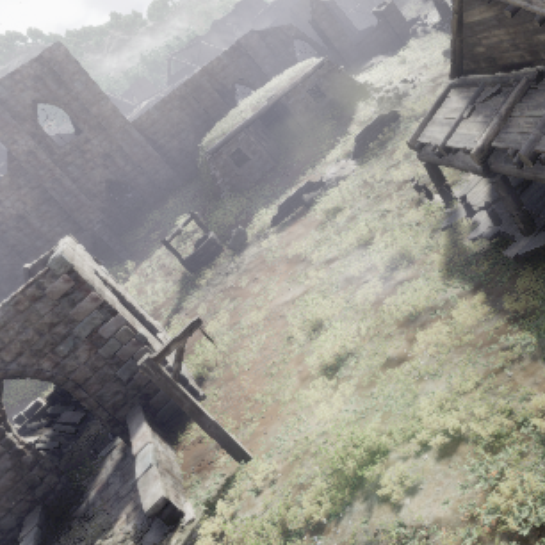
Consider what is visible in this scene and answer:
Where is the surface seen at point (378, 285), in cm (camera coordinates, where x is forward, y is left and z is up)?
(1700, -322, -32)

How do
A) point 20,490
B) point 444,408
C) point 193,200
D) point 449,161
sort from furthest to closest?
point 193,200
point 20,490
point 449,161
point 444,408

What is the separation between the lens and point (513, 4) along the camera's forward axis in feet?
35.5

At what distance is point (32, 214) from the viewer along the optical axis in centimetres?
3557

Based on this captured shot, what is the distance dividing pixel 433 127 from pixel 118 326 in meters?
10.6

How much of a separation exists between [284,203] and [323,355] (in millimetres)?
11265

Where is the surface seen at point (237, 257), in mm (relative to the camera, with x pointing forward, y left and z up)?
(25377, 1317, 843)

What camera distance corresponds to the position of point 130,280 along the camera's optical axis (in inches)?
1203

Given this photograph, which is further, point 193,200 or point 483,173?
point 193,200

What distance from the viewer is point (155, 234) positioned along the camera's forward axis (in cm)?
3302

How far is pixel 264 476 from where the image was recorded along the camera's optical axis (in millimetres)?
13109

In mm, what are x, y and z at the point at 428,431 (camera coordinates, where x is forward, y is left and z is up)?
(10767, -2918, -2834)

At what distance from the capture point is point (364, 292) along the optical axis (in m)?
17.1

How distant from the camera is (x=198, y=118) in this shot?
3692 centimetres

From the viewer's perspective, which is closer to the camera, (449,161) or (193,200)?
(449,161)

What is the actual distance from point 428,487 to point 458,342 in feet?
12.6

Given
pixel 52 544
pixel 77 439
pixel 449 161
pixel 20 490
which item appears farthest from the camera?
pixel 77 439

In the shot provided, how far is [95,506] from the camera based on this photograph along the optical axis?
16754 millimetres

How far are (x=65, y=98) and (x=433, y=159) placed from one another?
26093 millimetres

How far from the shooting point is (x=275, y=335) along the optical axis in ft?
61.5

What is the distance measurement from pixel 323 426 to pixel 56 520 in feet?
27.1

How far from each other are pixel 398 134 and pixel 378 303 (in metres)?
11.2

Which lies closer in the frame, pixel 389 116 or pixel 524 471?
pixel 524 471
